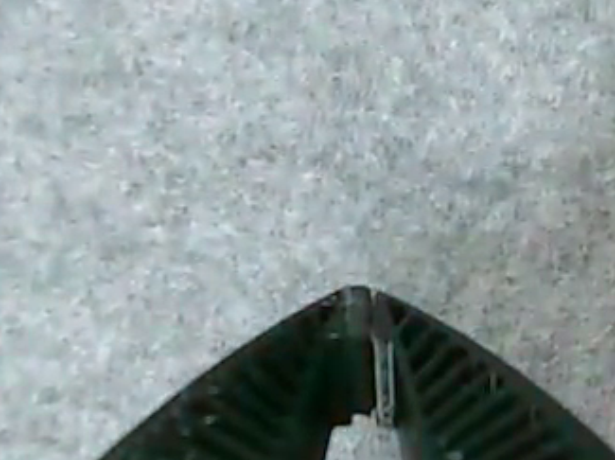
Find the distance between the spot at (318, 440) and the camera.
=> 0.111 m.
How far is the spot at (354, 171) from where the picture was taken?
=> 0.147 m.
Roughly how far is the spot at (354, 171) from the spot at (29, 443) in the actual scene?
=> 0.069 m.
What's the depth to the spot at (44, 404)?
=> 0.148 m.
